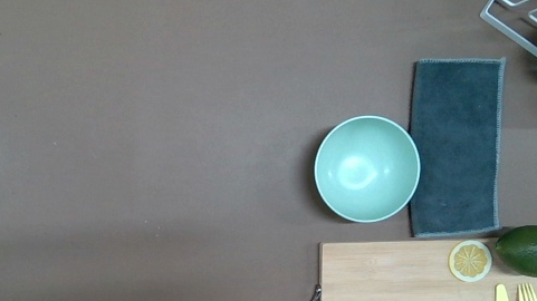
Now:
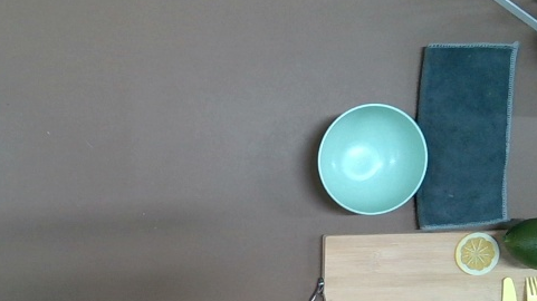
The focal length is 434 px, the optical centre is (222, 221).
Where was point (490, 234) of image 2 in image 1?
[482, 242]
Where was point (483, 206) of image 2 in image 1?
[476, 215]
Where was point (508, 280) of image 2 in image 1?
[501, 286]
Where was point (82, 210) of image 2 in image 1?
[86, 218]
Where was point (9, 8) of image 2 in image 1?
[19, 25]
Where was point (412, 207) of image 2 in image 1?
[406, 216]
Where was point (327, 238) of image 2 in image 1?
[324, 245]
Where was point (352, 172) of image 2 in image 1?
[347, 181]
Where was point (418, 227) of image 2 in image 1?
[412, 235]
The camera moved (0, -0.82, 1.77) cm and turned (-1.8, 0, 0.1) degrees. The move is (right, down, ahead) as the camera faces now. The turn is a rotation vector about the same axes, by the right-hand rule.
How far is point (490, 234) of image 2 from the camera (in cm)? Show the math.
In image 1: (482, 242)
Lens distortion: small
With the camera's turn undone = (482, 242) rotated by (1.8, 0, -0.1) degrees = (482, 228)
Shift in x = 482 - 490 = -8 px, too small to triangulate
Depth by eye ~ 57.3 cm
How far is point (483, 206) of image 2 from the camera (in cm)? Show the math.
In image 1: (476, 215)
Lens distortion: small
With the camera's turn undone = (476, 215) rotated by (1.8, 0, -0.1) degrees = (476, 201)
Shift in x = 476 - 483 = -7 px, too small to triangulate
Depth by eye ~ 57.8 cm
